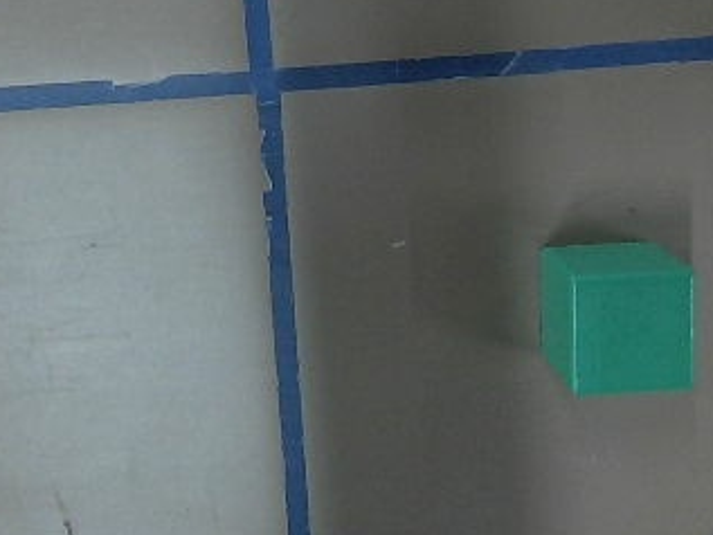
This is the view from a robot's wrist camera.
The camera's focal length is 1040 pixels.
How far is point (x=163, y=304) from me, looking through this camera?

I'd say 45.1 cm.

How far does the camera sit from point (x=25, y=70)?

It's roughly 42.0 cm from the lens.

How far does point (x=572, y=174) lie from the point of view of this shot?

It's about 45.1 cm away.

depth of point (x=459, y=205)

It's 45.0 cm away.

